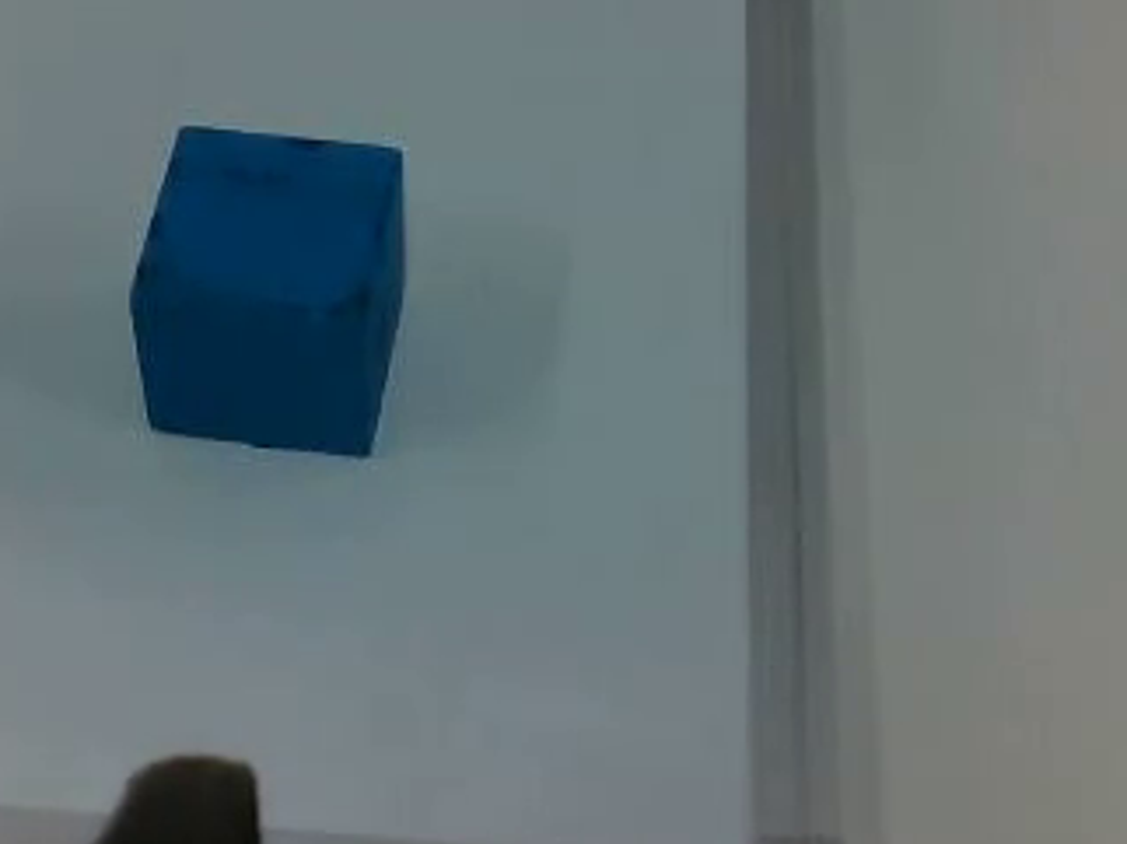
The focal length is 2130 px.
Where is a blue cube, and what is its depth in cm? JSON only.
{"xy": [271, 271], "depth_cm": 42.9}
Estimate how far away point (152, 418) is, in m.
0.466
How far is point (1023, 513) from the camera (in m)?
0.452
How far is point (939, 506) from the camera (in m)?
0.454
